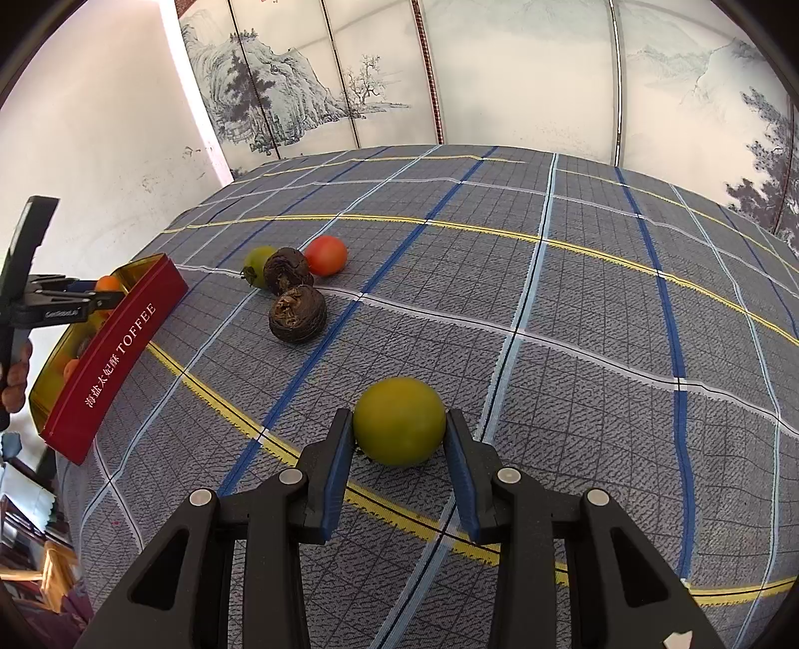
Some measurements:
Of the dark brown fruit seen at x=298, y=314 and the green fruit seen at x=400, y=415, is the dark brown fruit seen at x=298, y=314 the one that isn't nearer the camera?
Yes

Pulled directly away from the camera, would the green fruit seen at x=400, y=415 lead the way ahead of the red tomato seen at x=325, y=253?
No

